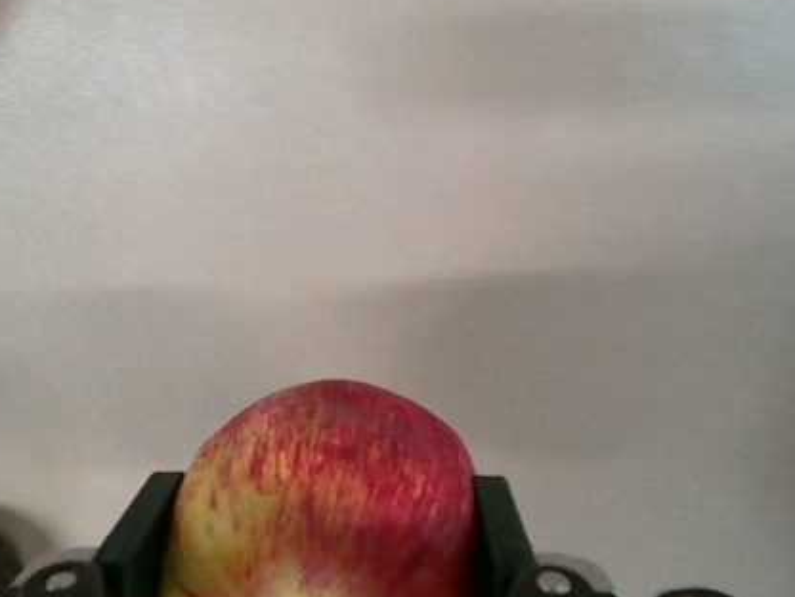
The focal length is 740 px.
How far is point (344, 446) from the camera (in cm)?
13.1
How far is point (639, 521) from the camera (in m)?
0.28
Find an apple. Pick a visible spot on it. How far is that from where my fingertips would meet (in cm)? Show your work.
Where the fingertips would meet: pixel (326, 533), depth ≈ 16.4 cm
Apple: pixel (318, 584), depth ≈ 11.9 cm
Ahead = object depth - fingertip depth = 11.9 - 16.4 = -4.5 cm
Right of the fingertips ≈ 0.1 cm
Down from the fingertips ≈ -0.9 cm
Straight-line distance = √(ahead² + right² + down²) = √((-4.5)² + 0.1² + (-0.9)²) = 4.6 cm
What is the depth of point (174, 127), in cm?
25.1
